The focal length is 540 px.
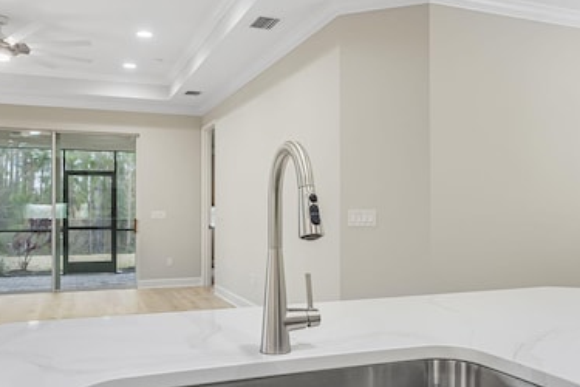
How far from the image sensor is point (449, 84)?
146 inches

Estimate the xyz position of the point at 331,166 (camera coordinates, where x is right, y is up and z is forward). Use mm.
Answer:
(314, 198, 4013)

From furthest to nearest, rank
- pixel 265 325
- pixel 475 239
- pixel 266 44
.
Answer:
pixel 266 44 > pixel 475 239 > pixel 265 325

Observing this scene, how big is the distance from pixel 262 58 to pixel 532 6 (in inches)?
96.7

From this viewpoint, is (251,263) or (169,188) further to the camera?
(169,188)

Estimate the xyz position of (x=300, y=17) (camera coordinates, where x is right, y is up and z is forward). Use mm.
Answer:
(90, 1371, 4280)

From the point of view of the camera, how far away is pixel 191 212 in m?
7.96

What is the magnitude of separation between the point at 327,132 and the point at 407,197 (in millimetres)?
823

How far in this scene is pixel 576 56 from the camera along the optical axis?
13.5 feet

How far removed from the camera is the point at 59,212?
7397 mm

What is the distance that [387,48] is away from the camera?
382 cm

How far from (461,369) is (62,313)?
5548mm

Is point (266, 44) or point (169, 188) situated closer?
point (266, 44)

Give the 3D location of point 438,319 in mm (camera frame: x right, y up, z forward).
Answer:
(374, -318, 1331)

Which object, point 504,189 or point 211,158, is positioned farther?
point 211,158

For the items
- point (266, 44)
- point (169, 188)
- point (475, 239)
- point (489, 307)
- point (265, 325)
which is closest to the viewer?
point (265, 325)

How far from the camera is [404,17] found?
3774 millimetres

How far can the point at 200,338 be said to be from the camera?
1.17 metres

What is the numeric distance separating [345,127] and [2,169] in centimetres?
536

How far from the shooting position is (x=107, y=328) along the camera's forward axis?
1273 millimetres

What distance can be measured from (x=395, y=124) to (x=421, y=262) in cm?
98

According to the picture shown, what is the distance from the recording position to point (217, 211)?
23.2 ft

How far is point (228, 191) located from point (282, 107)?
1.83m
